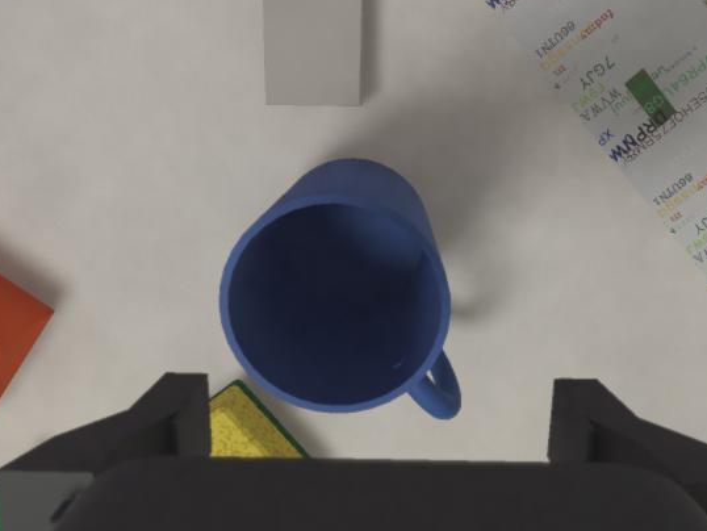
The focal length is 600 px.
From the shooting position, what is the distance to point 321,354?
24.4 cm

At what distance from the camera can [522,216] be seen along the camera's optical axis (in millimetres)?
291

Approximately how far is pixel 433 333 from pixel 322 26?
138mm

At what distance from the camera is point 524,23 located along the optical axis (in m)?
0.267

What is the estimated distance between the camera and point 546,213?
0.951 feet

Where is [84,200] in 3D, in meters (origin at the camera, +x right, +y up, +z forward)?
(-0.135, 0.033, 0.301)

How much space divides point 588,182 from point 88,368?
27.6 centimetres

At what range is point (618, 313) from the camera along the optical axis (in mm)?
302

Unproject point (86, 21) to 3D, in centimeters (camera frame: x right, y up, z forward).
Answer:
(-12.4, 11.3, 27.7)

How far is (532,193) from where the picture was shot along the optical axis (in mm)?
288

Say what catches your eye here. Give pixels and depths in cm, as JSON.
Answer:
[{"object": "mug", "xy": [342, 295], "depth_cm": 30.3}, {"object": "block", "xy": [313, 24], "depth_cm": 25.1}]

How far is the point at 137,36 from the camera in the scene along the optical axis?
0.912 feet

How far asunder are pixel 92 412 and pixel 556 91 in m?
0.294

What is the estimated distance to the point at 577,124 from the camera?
0.278 meters

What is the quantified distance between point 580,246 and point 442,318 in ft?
0.429
